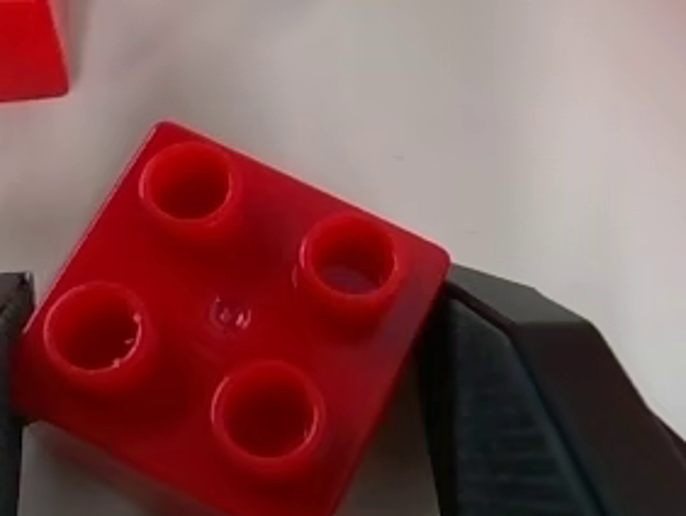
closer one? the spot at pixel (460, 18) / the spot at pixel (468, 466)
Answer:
the spot at pixel (468, 466)
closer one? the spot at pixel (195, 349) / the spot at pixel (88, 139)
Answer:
the spot at pixel (195, 349)
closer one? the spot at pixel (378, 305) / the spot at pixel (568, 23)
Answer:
the spot at pixel (378, 305)
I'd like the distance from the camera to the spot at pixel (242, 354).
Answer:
3.4 inches
